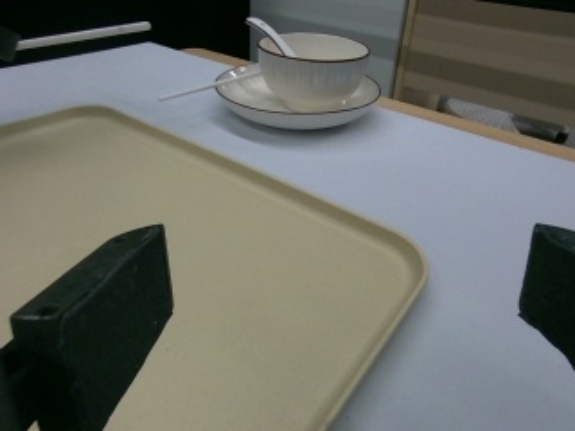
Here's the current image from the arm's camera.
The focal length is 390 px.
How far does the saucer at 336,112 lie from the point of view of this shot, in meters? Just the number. 0.364
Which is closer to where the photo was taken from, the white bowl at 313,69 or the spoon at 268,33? white bowl
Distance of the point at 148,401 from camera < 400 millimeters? Yes
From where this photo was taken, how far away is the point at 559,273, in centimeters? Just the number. 8.1
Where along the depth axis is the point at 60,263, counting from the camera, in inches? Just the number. 9.3
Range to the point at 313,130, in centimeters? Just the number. 40.4
